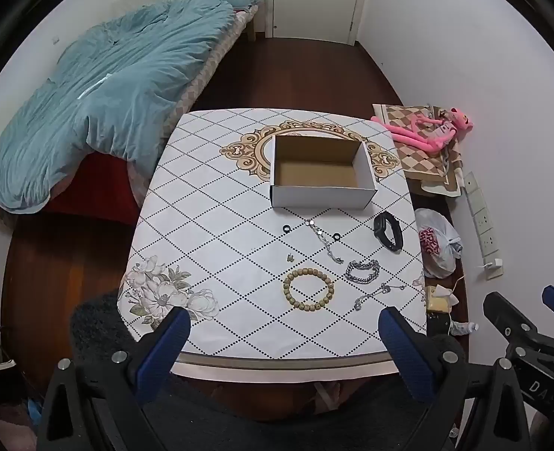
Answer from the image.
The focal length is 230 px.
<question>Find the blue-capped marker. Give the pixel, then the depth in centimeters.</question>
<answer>I don't see a blue-capped marker.</answer>
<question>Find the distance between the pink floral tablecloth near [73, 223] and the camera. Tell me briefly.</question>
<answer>I don't see any pink floral tablecloth in this image.</answer>
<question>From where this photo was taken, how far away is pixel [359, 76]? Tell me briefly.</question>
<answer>Pixel [359, 76] sits 150.0 centimetres from the camera.</answer>
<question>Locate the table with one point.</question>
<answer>[206, 219]</answer>
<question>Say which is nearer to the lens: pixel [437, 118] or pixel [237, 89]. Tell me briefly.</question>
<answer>Comparing pixel [437, 118] with pixel [237, 89], the nearer to the camera is pixel [437, 118].</answer>
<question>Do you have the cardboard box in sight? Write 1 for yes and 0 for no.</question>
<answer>1</answer>
